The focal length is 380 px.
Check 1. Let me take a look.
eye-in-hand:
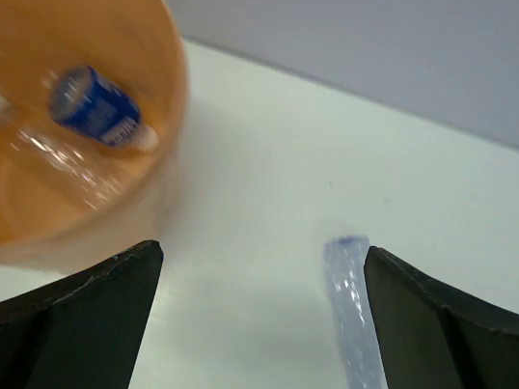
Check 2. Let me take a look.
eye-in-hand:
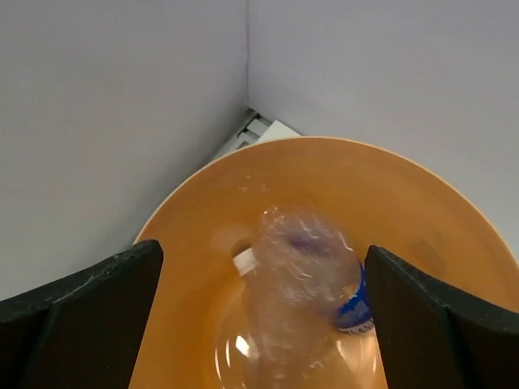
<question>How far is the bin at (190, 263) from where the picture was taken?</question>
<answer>28.8 cm</answer>
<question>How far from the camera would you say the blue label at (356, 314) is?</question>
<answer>32.3 cm</answer>
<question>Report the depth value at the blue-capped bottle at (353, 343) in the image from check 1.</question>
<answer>44.7 cm</answer>
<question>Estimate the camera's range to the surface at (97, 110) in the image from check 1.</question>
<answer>37.1 cm</answer>
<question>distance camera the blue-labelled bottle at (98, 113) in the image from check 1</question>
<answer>37.4 cm</answer>
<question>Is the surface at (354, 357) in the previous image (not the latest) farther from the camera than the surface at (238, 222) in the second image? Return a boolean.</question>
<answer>True</answer>
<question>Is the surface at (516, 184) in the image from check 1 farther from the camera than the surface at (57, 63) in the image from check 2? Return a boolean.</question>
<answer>True</answer>
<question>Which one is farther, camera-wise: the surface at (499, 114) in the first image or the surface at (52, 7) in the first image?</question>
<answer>The surface at (499, 114) in the first image</answer>
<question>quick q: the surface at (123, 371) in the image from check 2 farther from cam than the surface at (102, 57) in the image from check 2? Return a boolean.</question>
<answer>False</answer>
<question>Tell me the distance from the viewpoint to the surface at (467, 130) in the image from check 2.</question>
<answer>34.3 cm</answer>
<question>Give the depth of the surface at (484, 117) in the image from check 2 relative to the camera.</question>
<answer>32.1 cm</answer>
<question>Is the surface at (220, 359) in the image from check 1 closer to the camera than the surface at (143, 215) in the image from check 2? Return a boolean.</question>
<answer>True</answer>
